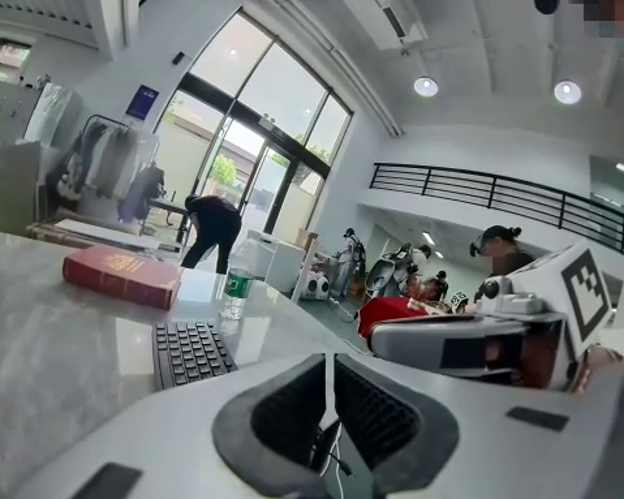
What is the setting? It is a bright, high-ceilinged indoor workspace with large windows and several people working.
How far does the spot at pixel (166, 291) lie from the point of view of this shot? Use a full sentence. Relative to the camera, the spot at pixel (166, 291) sits at a depth of 0.38 m.
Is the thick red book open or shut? Shut
Depth to the spot at pixel (305, 106), please. Use a full sentence. From where the picture was taken, the spot at pixel (305, 106) is about 3.74 m away.
which is nearer, the spot at pixel (272, 134) or the keyboard at (193, 352)
Use a full sentence. From the camera's viewpoint, the closer of the spot at pixel (272, 134) and the keyboard at (193, 352) is the keyboard at (193, 352).
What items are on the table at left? A red book, a keyboard and a bottle
Using depth, how far is the keyboard at (193, 352) from the spot at pixel (283, 158)? Use a full sentence. The distance separating the keyboard at (193, 352) and the spot at pixel (283, 158) is roughly 4.11 m.
